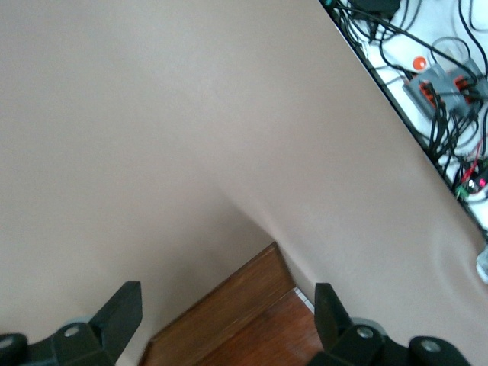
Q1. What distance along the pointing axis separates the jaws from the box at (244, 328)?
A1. about 234 mm

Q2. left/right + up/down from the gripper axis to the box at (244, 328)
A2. 7 mm right; 157 mm down

